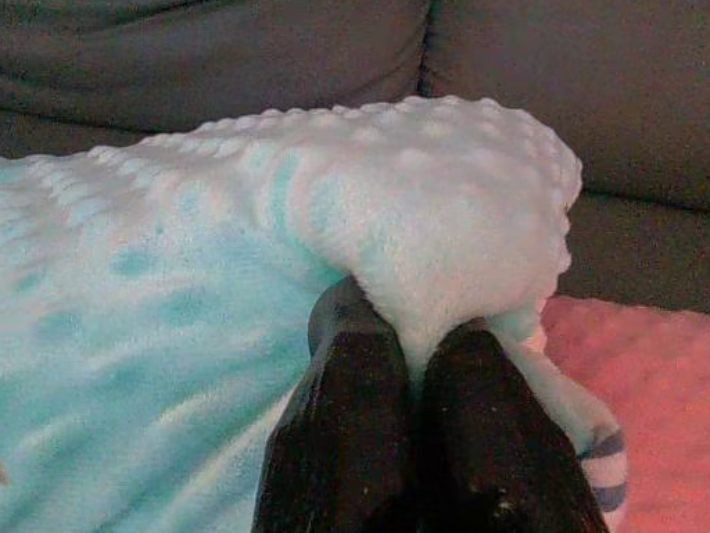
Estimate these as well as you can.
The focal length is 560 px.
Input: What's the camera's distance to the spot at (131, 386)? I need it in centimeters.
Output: Depth: 11.3 centimeters.
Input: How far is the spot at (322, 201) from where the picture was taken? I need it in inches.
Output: About 4.1 inches.
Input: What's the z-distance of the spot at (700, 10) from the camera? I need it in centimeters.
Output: It's roughly 44.7 centimeters from the lens.
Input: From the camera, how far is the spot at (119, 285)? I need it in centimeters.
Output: I'd estimate 12.1 centimeters.
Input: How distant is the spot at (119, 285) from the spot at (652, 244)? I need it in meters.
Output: Straight line: 0.456 meters.
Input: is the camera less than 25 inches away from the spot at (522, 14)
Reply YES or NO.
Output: YES.
